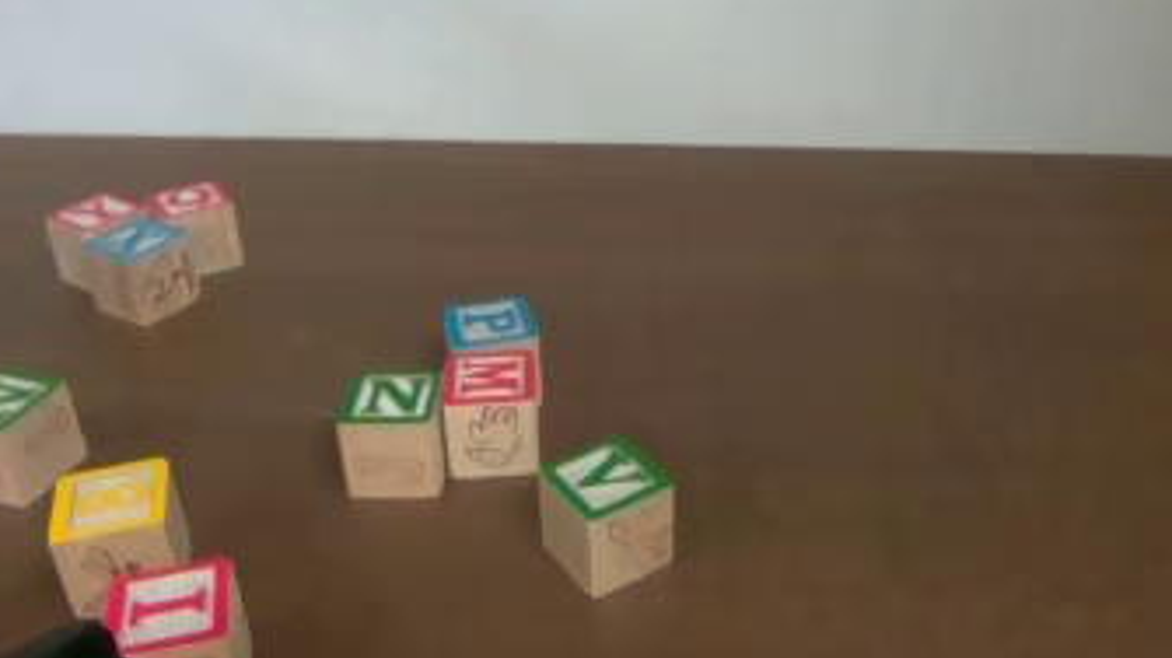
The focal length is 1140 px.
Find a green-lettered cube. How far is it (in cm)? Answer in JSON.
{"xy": [390, 418], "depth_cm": 36.1}
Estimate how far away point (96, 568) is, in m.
0.313
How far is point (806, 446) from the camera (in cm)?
40.1
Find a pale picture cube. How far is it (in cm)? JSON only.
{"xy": [1, 432], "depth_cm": 35.1}
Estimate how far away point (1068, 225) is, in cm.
56.0
